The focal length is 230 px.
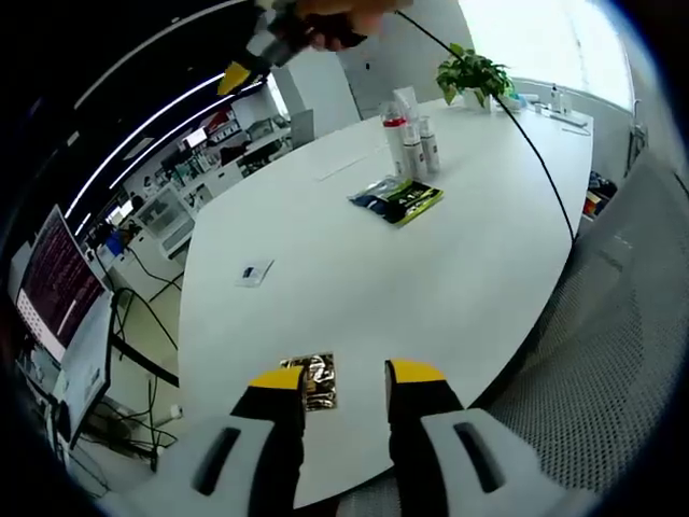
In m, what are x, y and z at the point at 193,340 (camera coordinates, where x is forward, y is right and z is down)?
(0.298, -0.260, 0.138)

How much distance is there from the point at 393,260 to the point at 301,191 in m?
0.376

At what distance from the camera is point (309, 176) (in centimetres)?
64.6

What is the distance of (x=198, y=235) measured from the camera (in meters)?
0.649

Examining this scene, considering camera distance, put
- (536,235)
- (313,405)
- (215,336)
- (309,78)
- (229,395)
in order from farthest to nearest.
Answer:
1. (309,78)
2. (215,336)
3. (536,235)
4. (229,395)
5. (313,405)

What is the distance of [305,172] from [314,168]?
0.112ft

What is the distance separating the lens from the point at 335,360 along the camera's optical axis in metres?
0.218

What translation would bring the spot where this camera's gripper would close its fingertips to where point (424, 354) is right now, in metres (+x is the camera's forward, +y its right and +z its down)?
(0.069, 0.075, 0.040)

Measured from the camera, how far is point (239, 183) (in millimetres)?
958

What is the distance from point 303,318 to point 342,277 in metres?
0.075

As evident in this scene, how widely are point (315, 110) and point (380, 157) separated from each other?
8.170 ft

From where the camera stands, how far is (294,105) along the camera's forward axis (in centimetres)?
244.0

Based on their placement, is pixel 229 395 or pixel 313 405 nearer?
pixel 313 405

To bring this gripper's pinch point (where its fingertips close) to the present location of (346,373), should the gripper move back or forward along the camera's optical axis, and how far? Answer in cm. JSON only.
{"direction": "forward", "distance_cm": 8.0}

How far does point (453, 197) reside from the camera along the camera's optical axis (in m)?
0.351

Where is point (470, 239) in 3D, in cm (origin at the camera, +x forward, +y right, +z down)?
(27.3, 16.4, -2.6)

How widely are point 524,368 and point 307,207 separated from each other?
1.567 ft

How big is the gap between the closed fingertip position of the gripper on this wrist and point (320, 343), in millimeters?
125

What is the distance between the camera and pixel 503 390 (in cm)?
14.0

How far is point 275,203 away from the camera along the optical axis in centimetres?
57.5

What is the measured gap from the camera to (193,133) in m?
3.504

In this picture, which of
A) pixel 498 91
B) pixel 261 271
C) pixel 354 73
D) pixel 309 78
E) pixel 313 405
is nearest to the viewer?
pixel 313 405

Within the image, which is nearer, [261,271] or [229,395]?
[229,395]

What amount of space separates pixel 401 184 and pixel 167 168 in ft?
18.007

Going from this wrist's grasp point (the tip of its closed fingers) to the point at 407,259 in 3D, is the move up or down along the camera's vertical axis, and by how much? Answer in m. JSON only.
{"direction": "up", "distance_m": 0.050}

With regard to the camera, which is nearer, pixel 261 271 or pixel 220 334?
pixel 220 334

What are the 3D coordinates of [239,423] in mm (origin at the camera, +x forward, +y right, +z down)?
(54, -36, 55)
